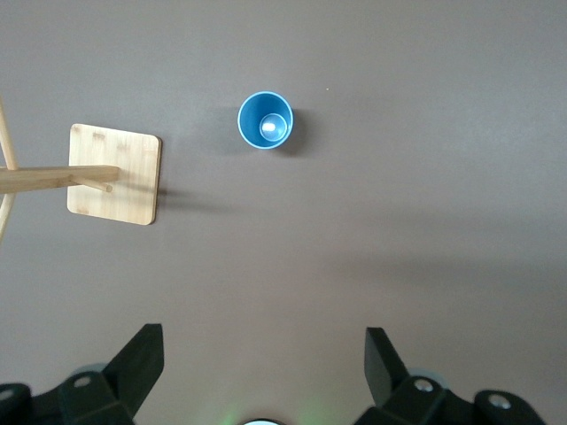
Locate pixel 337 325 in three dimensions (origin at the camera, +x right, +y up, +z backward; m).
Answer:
(0.094, -0.202, -0.635)

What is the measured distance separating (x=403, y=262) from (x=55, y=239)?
0.65 meters

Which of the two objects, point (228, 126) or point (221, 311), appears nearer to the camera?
point (228, 126)

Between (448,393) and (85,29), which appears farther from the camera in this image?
(85,29)

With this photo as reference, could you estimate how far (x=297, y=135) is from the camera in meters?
0.59

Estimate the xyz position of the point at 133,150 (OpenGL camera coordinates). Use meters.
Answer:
(-0.267, 0.114, -0.597)

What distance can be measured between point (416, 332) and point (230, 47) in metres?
0.60

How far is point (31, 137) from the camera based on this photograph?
2.012ft

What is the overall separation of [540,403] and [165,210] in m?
0.78

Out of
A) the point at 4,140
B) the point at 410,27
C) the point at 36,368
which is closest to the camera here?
the point at 4,140

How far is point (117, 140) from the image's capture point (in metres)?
0.59

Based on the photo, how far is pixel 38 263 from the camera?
25.67 inches

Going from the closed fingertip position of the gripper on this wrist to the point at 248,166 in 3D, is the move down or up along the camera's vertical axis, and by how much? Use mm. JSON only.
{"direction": "up", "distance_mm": 150}

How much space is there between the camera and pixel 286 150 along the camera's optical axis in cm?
59.1

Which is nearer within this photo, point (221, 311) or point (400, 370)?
point (400, 370)

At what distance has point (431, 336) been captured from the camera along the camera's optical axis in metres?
0.63

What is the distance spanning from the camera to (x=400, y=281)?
0.61m

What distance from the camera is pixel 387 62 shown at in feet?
1.83

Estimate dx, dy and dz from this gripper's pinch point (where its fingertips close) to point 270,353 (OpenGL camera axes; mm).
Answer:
(-19, -200, -488)

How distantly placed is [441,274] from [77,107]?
27.93 inches

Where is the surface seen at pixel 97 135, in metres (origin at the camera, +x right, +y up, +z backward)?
(-0.329, 0.142, -0.595)

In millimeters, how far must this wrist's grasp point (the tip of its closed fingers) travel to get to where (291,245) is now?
453

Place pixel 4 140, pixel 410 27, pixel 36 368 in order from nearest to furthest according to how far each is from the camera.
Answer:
pixel 4 140, pixel 410 27, pixel 36 368

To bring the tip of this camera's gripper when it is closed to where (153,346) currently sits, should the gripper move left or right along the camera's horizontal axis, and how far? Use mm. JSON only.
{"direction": "left", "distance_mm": 45}

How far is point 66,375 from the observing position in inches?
27.06

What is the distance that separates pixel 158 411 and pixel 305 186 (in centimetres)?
54.1

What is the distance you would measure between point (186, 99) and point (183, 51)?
0.256ft
